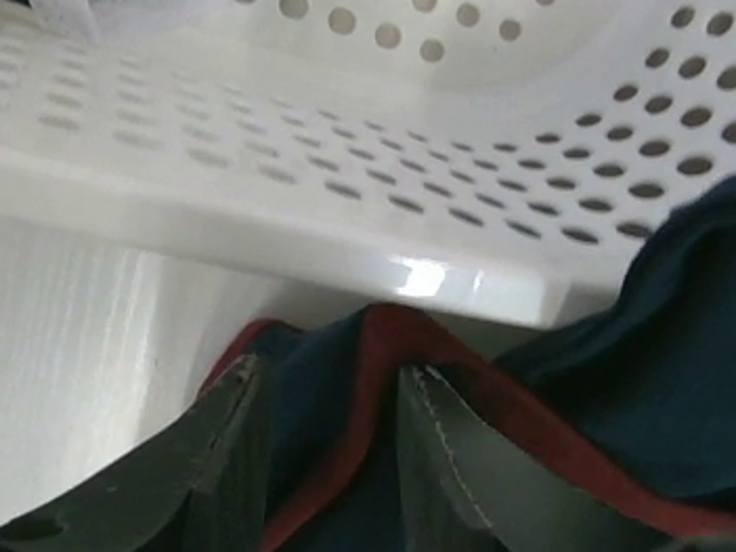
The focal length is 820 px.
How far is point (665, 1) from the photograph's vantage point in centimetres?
20.3

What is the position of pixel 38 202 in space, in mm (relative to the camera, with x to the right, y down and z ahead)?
(-44, -10, 106)

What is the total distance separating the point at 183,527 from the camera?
0.073 m

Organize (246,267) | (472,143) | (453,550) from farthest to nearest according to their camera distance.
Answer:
1. (472,143)
2. (246,267)
3. (453,550)

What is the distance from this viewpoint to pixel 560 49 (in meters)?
0.207

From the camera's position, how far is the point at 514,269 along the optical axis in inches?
5.13

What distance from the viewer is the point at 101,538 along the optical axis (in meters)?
0.068

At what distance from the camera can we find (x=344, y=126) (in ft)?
0.583

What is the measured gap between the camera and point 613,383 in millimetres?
136

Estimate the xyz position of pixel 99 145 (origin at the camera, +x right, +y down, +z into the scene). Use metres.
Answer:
(-0.039, -0.019, 0.116)

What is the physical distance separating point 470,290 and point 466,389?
0.020 meters

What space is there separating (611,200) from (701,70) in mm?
45

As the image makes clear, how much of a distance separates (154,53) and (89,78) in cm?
3.8

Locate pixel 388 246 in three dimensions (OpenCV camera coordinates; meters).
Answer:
(0.003, -0.004, 0.123)

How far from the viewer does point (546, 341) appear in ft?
0.443

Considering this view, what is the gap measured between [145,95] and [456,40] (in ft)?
0.275

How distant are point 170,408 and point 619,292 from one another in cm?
12.5

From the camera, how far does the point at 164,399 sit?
0.694ft

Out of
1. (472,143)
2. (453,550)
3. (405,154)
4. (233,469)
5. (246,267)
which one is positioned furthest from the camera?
(472,143)

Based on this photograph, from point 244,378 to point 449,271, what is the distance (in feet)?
0.118

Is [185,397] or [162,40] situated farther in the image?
[185,397]

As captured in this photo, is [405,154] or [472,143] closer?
[405,154]

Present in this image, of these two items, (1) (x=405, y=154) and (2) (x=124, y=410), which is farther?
(2) (x=124, y=410)
